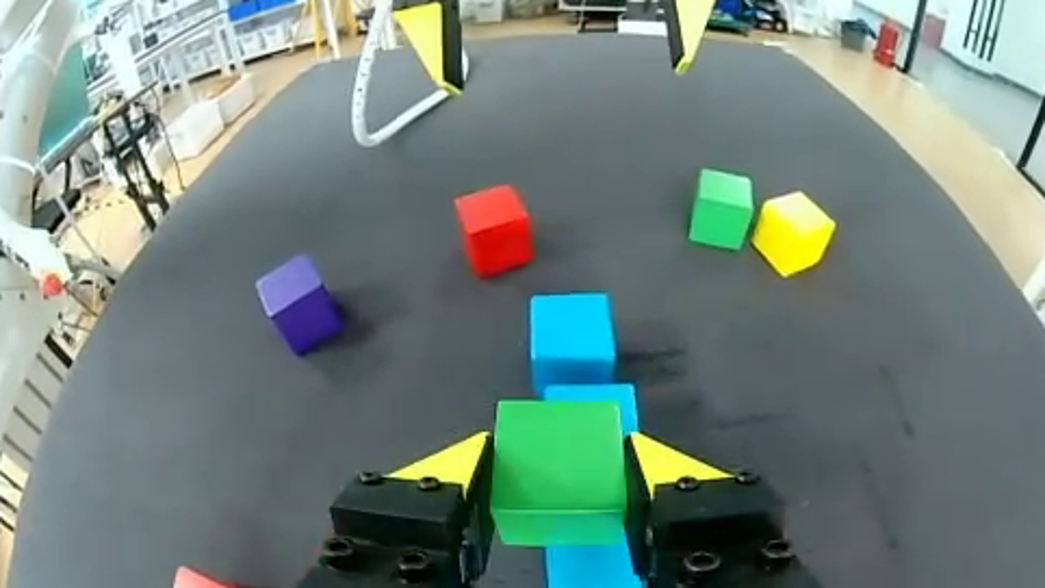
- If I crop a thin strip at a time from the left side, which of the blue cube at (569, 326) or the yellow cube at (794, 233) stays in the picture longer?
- the yellow cube
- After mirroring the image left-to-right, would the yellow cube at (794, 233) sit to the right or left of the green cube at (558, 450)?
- left
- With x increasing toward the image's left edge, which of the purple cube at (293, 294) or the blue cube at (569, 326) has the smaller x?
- the blue cube
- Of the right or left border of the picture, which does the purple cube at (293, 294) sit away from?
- right
